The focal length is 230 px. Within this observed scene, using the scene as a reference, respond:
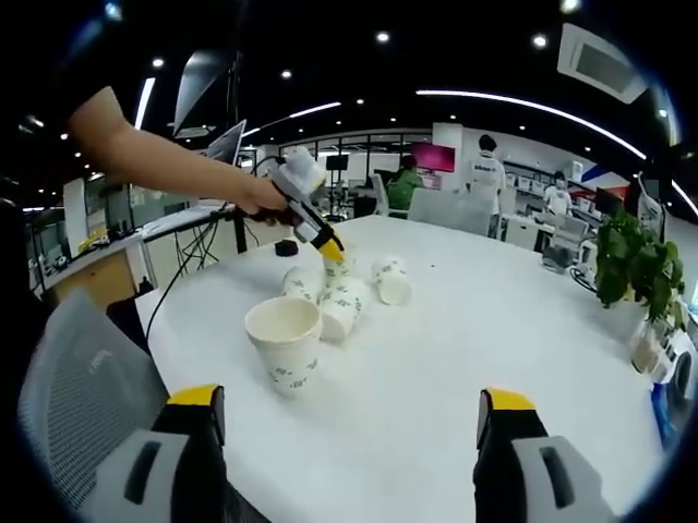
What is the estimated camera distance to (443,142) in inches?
159.88

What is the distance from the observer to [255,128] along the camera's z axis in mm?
4249

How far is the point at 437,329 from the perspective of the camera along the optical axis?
340 millimetres

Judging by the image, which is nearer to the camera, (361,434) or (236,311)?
(361,434)

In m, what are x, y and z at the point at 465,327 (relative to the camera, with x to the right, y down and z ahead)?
(0.192, 0.079, 0.344)

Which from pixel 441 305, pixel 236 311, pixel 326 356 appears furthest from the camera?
pixel 441 305

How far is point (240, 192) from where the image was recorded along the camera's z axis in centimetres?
31.2

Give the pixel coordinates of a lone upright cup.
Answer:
(285, 340)

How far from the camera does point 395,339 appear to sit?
322mm

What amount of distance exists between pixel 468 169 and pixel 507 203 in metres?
0.748

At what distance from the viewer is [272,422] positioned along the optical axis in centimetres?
19.3

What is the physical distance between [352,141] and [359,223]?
4.995m

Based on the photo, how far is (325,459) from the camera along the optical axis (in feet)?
0.526

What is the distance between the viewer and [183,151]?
0.233m

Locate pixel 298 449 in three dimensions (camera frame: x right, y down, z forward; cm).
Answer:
(-4.8, 15.7, 16.8)

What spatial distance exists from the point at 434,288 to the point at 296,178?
13.74 inches

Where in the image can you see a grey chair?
(71, 382)

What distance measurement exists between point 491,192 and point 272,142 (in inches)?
234.18

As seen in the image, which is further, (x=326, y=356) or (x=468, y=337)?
(x=468, y=337)
